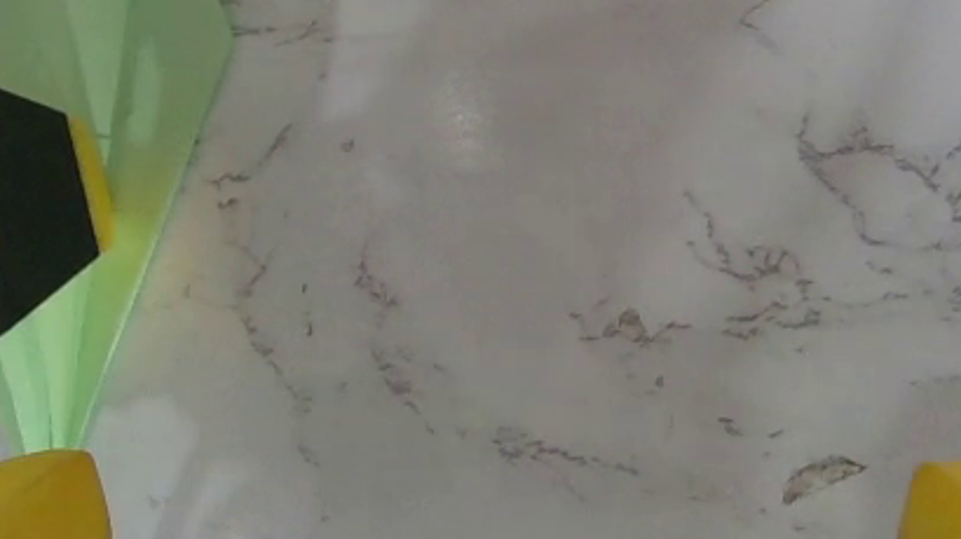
Question: If I wanted my jaws lined up with the paper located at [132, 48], how far would I slide sideways? Use a full sentence.
Answer: The left-right offset of the paper with respect to the end effector is 11.2 centimetres left.

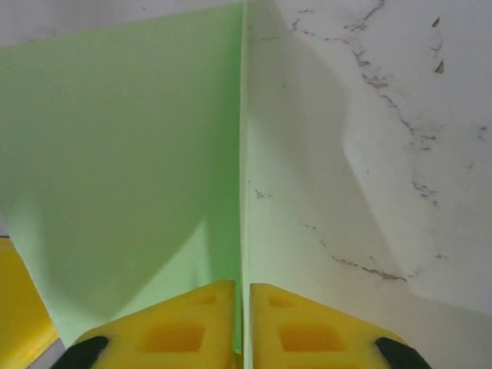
Question: If I wanted my jaws lined up with the paper located at [101, 134], how far would I slide sideways? Use a full sentence.
Answer: The left-right offset of the paper located at [101, 134] with respect to the end effector is 4.5 centimetres left.

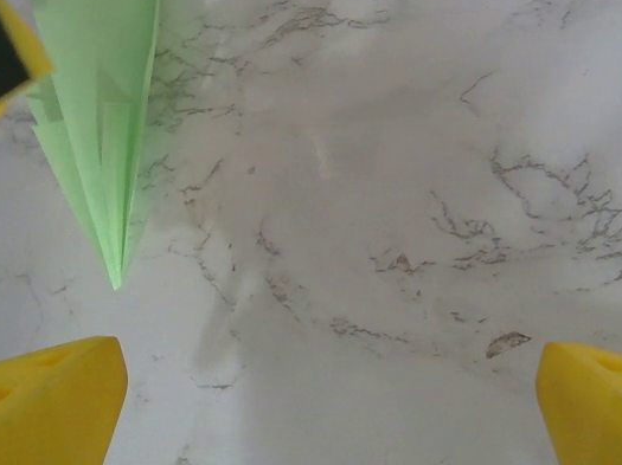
Question: If I wanted my jaws lined up with the paper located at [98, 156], how far would I slide sideways? Use a full sentence.
Answer: The left-right offset of the paper with respect to the end effector is 12.7 centimetres left.

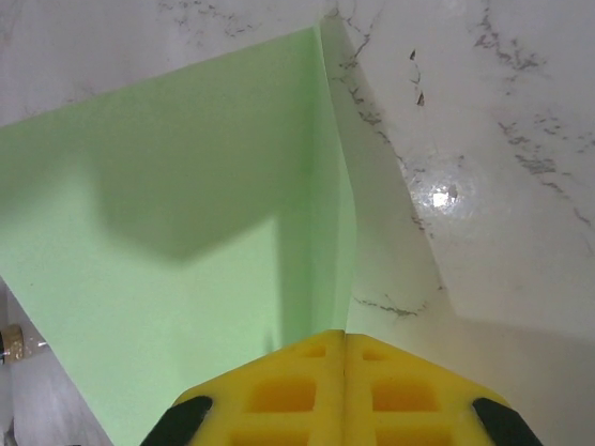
Question: If I wanted my jaws lined up with the paper located at [179, 226], how far would I slide sideways? Use a full sentence.
Answer: The left-right offset of the paper located at [179, 226] with respect to the end effector is 4.4 centimetres left.

